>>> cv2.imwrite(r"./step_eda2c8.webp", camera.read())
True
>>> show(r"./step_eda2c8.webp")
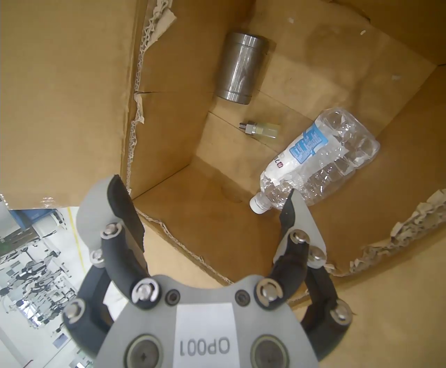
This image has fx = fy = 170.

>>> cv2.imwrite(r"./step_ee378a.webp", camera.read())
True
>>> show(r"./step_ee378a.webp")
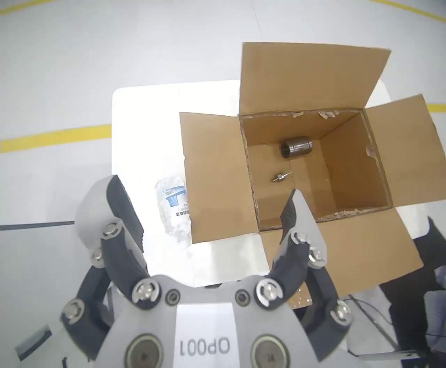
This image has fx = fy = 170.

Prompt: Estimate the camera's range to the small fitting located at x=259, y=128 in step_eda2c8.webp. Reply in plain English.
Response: The small fitting located at x=259, y=128 in step_eda2c8.webp is at a depth of 0.243 m.

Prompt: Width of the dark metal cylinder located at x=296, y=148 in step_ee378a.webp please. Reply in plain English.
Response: The physical width of the dark metal cylinder located at x=296, y=148 in step_ee378a.webp comes out to 0.051 m.

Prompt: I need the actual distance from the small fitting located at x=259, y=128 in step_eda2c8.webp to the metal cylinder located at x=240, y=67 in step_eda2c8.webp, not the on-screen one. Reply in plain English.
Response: The actual distance between the small fitting located at x=259, y=128 in step_eda2c8.webp and the metal cylinder located at x=240, y=67 in step_eda2c8.webp is close to 0.084 m.

